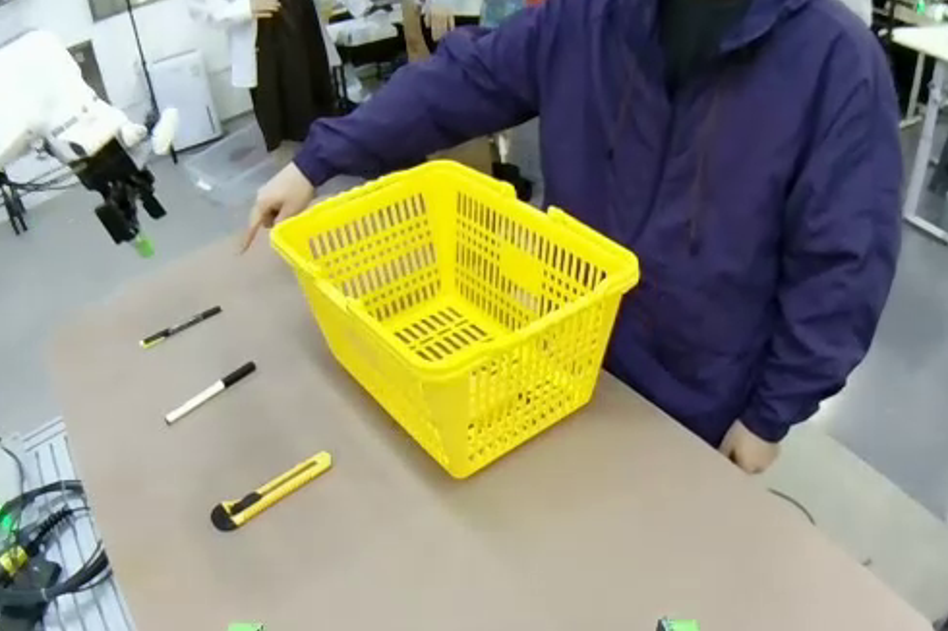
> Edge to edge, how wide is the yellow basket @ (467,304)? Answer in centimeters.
31.2 centimeters
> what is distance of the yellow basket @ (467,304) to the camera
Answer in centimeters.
92.6 centimeters
